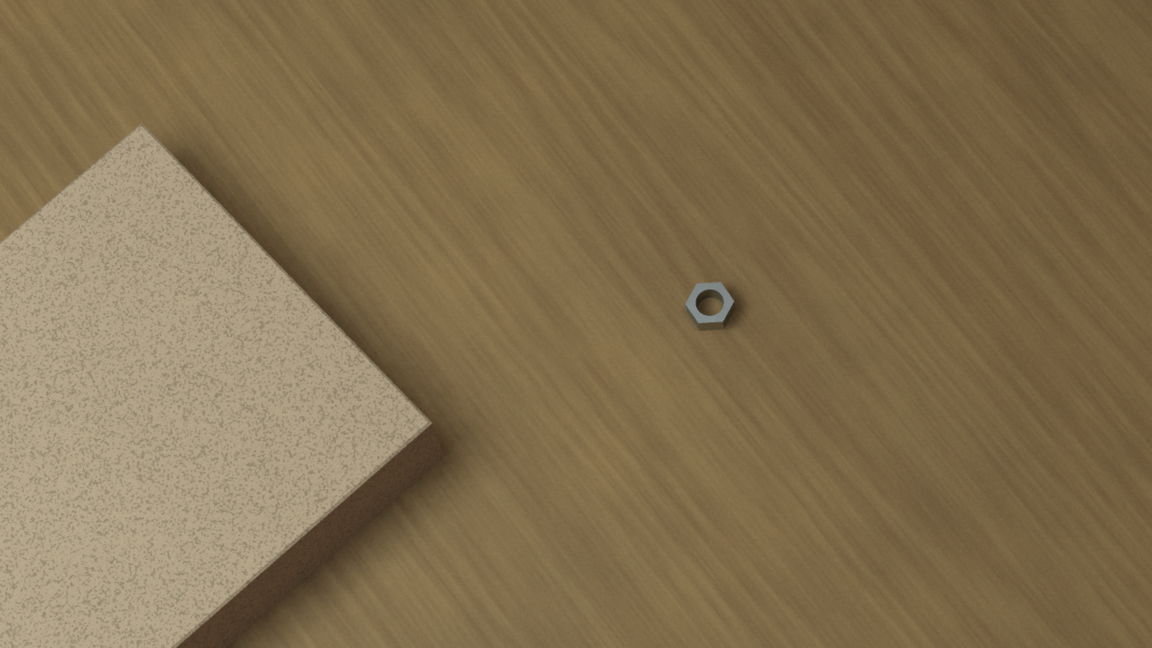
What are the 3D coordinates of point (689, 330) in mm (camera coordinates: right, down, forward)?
(34, 2, 1232)

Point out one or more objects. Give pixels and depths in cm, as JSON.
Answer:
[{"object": "nut", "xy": [704, 293], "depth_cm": 123.2}]

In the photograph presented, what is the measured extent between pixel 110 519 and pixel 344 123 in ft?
0.507

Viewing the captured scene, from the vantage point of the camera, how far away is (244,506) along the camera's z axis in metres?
1.190

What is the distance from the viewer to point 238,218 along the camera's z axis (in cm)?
125.8

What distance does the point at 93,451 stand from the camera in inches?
47.24

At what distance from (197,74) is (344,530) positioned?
16.3cm

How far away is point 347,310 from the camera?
1244mm

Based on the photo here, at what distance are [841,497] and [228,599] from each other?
0.184 m

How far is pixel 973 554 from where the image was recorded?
1.200 metres

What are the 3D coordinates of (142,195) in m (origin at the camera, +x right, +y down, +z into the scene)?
(-0.131, -0.039, 1.228)

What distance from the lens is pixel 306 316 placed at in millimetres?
1210

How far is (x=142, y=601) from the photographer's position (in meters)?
1.182

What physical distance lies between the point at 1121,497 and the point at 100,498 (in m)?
0.300

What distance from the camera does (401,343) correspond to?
123.8 centimetres
